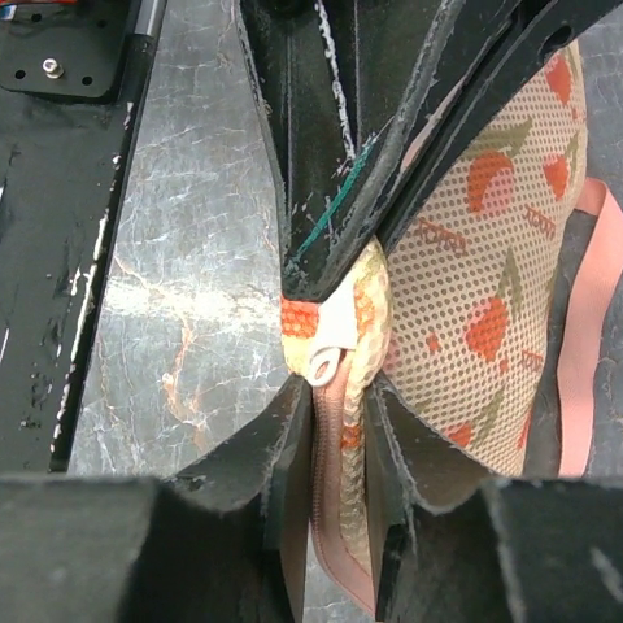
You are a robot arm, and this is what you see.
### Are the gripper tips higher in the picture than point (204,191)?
No.

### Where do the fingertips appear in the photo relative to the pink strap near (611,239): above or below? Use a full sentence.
In the photo, the fingertips are below the pink strap near (611,239).

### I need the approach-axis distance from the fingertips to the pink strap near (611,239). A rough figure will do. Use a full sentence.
In the gripper's forward direction, the gap from the tips to the pink strap near (611,239) measures 6 inches.

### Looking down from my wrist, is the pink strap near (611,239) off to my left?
no

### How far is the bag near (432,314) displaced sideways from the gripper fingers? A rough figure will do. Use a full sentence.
The arm's lateral step to align the jaws with the bag near (432,314) is 1 inch to the right.

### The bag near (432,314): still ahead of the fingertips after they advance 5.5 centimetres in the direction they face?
no

